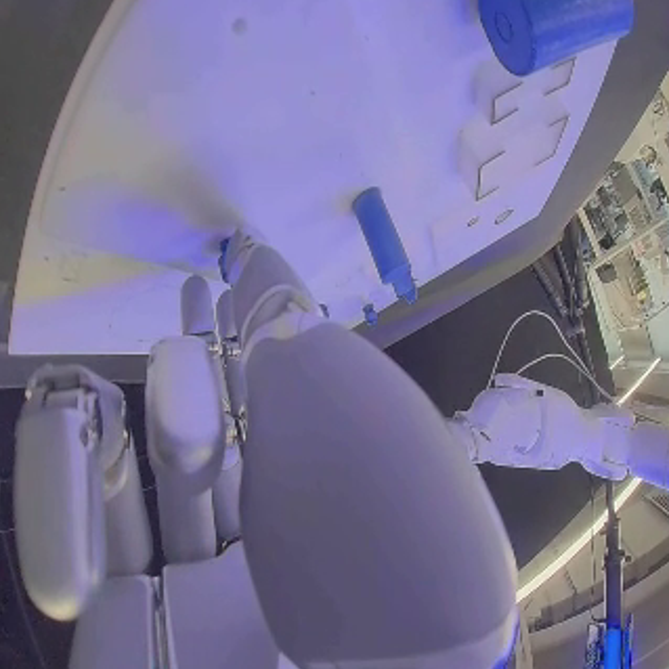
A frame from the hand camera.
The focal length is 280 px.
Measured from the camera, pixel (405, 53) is 9.1 centimetres away.
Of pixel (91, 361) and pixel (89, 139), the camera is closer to pixel (89, 139).
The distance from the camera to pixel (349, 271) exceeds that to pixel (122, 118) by 18.5 centimetres.
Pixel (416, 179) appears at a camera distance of 16.9 centimetres.
